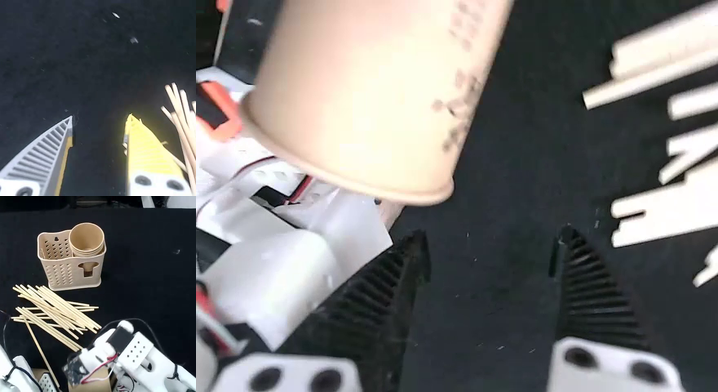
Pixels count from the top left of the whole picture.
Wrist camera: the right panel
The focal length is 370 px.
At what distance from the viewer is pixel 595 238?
186 mm

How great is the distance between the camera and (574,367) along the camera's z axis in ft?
0.242

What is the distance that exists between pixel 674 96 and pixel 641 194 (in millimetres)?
45

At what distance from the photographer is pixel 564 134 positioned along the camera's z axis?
160mm

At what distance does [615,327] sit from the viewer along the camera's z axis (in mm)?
86

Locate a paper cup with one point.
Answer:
[375, 89]

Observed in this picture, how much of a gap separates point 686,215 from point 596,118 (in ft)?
0.221

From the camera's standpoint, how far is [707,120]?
0.499 feet

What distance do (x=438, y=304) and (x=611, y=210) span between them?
0.354 ft

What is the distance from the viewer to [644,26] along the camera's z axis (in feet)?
0.450

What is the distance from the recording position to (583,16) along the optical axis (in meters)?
0.137

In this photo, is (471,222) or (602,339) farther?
(471,222)

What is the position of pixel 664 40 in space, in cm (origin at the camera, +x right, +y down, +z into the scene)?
(7.9, -5.6, 13.9)

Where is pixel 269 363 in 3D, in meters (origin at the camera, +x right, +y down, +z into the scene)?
(-0.037, 0.035, 0.074)

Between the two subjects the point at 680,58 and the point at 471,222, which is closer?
the point at 680,58

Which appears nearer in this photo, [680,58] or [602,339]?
[602,339]

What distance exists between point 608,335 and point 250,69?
0.159 m

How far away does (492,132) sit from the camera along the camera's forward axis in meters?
0.162
